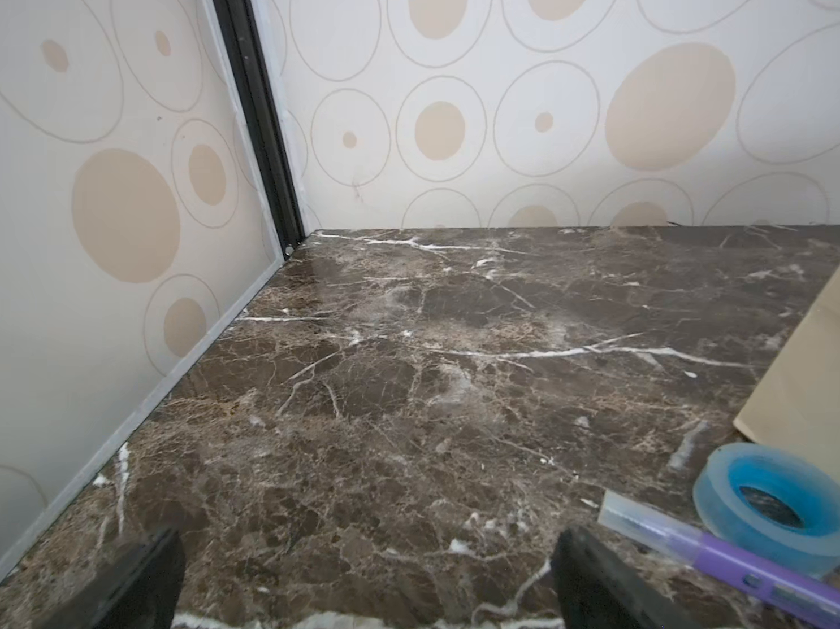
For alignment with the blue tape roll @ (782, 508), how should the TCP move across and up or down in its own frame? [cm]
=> 18.9 centimeters right, 5.8 centimeters down
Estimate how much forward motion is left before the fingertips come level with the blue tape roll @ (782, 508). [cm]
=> roughly 5.8 centimeters
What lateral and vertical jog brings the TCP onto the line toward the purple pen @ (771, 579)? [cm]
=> 15.6 centimeters right, 5.9 centimeters down
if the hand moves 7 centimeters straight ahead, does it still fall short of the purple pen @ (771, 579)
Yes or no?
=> no
